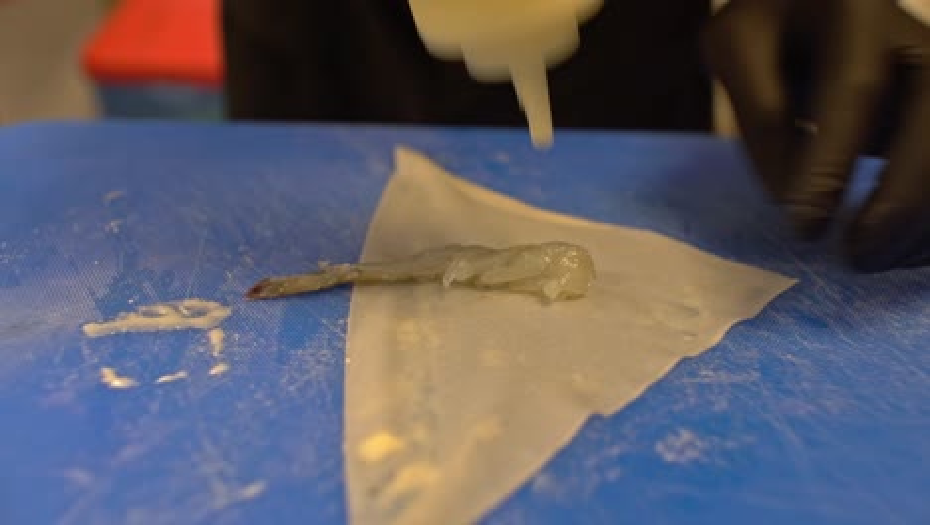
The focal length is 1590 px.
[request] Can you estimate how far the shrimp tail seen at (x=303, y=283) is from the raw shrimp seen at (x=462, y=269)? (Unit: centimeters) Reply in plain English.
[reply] Measured point to point, the raw shrimp seen at (x=462, y=269) and the shrimp tail seen at (x=303, y=283) are 5.3 cm apart.
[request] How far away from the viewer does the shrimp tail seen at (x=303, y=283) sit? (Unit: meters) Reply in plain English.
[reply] The camera sees the shrimp tail seen at (x=303, y=283) at a depth of 0.528 m.
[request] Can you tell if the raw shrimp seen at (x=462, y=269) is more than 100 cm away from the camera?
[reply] No.
